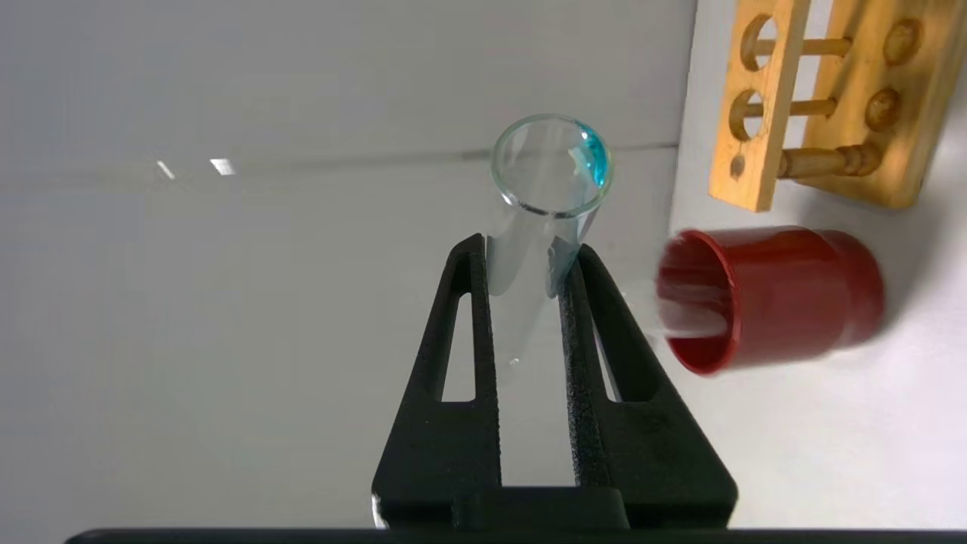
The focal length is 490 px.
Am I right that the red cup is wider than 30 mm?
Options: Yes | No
Yes
